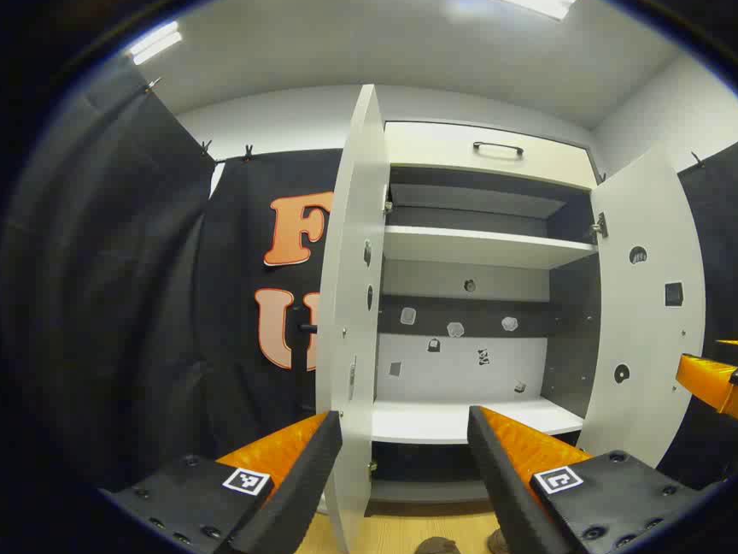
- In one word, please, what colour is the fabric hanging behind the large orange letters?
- Black
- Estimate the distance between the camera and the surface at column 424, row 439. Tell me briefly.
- 16 inches from the camera.
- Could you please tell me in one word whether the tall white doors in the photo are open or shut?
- Open
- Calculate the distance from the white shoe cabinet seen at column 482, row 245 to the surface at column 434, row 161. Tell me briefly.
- Roughly 9 inches.
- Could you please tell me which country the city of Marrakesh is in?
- Marrakesh is in Morocco.
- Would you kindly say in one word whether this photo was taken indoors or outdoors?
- Indoors
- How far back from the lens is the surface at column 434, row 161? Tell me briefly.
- Maybe 21 inches.
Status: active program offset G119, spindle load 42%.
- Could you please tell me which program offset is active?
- The active program offset is G119.
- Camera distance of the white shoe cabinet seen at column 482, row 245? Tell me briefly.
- Around 21 inches.
